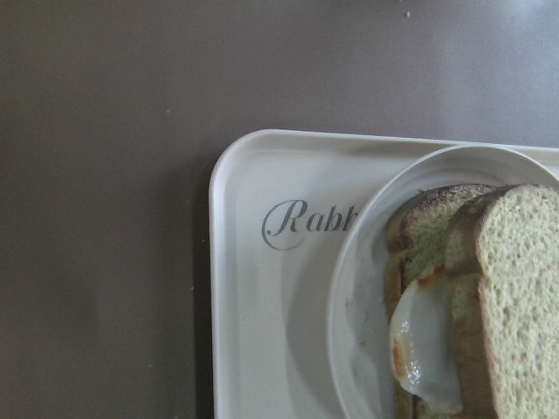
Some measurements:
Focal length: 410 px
### What's the z-distance of point 154,20 from the camera? Answer in cm. Leave out the unit.
25.1

### Compared with point 253,37, is point 95,293 closer to the camera? True or false?
true

### What is the Euclidean distance between point 95,293 and point 341,187? Answer in cm. Leave out the unit.
16.2

### What is the distance between the camera and point 341,187? Answer in cm. Leave out the unit.
27.0

### Give me the range from the camera to point 164,274. Answer in cm. Leave out the unit.
23.0

### Range to point 238,394? Answer in cm. Leave out the unit.
23.5

### Judging from the image, how far is point 141,192 from point 238,394? Answer in cm. Leave out the unit.
13.0

### Say the depth of point 141,192. Answer in cm. Leave out the unit.
23.3

